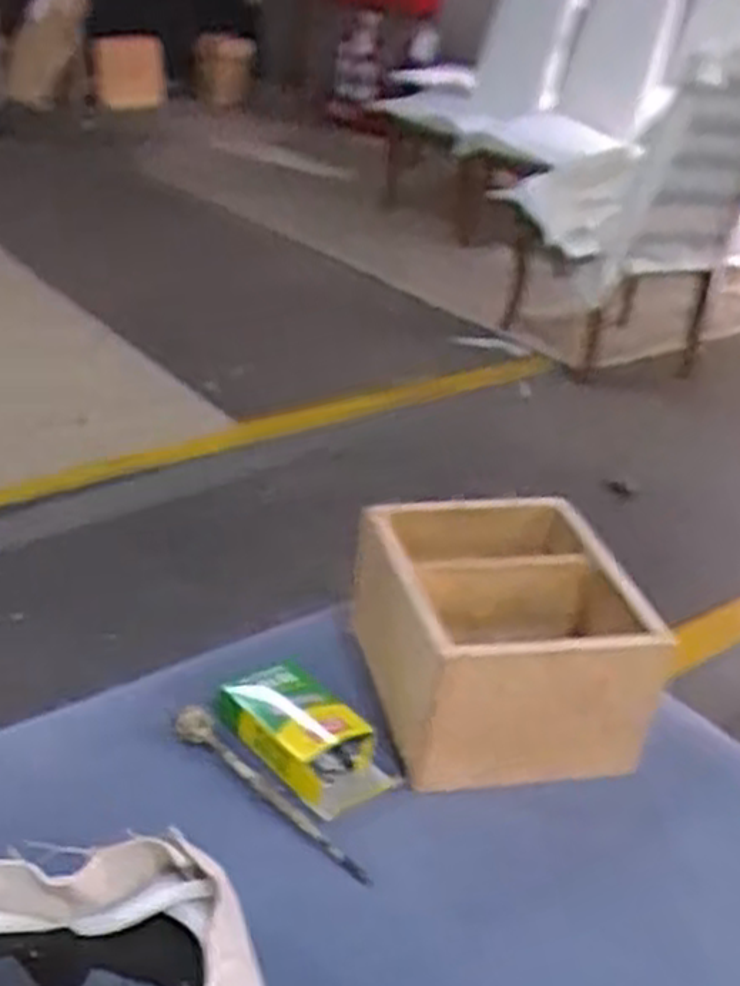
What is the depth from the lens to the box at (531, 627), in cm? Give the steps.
Edges: (354, 635), (673, 635)
Actual span parallel to the image plane ≈ 26.5 cm
Span in pixels = 673 − 354 = 319 px
Focal length ≈ 1080 px
Depth = focal length × actual span ÷ span in pixels = 1080 × 26.5 ÷ 319 = 89.7 cm
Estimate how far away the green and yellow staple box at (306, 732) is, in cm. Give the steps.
Edges: (248, 674), (373, 798)
Actual span parallel to the image plane ≈ 14.0 cm
Span in pixels = √((373 − 248)² + (798 − 674)²) = 176 px
Depth = focal length × actual span ÷ span in pixels = 1080 × 14.0 ÷ 176 = 85.9 cm
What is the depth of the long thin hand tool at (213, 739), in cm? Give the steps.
Edges: (183, 708), (362, 884)
Actual span parallel to the image plane ≈ 18.9 cm
Span in pixels = √((362 − 183)² + (884 − 708)²) = 251 px
Depth = focal length × actual span ÷ span in pixels = 1080 × 18.9 ÷ 251 = 81.3 cm
